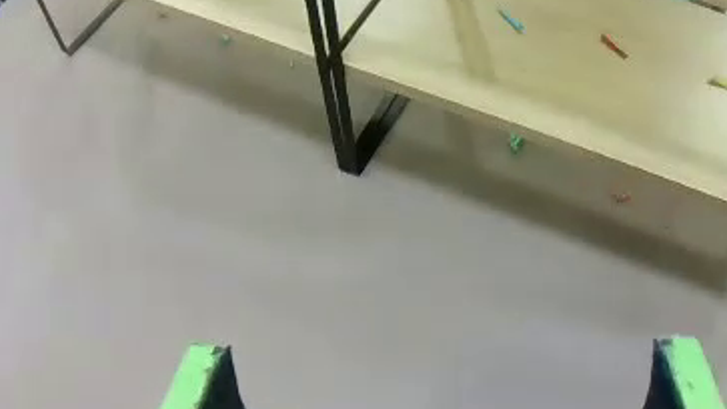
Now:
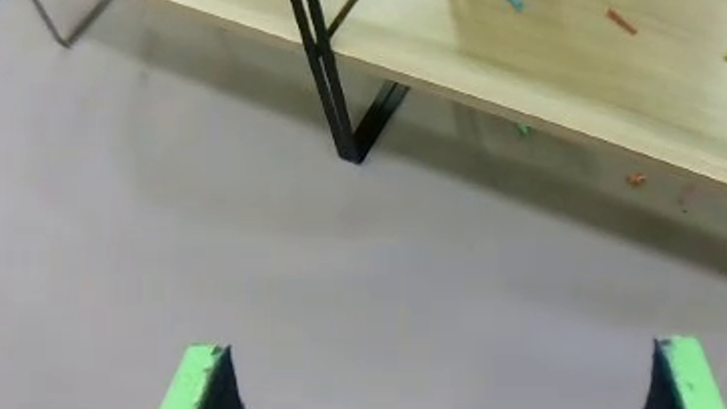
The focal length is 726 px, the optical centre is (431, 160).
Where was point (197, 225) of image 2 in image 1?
[198, 230]
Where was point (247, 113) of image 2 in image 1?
[248, 124]
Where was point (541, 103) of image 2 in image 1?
[539, 118]
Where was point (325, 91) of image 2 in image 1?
[332, 102]
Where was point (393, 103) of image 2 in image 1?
[391, 117]
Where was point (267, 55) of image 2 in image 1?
[269, 68]
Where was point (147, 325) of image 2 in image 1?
[147, 325]
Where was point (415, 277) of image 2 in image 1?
[411, 283]
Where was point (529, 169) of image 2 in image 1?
[519, 184]
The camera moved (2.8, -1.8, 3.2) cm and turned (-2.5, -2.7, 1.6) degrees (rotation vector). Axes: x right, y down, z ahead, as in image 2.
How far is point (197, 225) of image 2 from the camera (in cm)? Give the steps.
In image 1: (198, 230)
Lens distortion: too large to triangulate
Estimated depth ≈ 66.1 cm
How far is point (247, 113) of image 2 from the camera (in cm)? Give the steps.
In image 1: (248, 124)
Lens distortion: small
With the camera's turn undone = (248, 124) rotated by (2.5, 2.7, -1.6) degrees = (282, 97)
Disparity in x = 282 - 247 = 35 px
Pixels from centre = 282 - 431 = -149 px
Depth = (focal length · move right - pixels from centre · move ahead) / disparity = (726 · 2.8 - (-149) · 3.2) / 35 = (2032.8 - (-476.8)) / 35 = 2509.6 / 35 = 71.7 cm
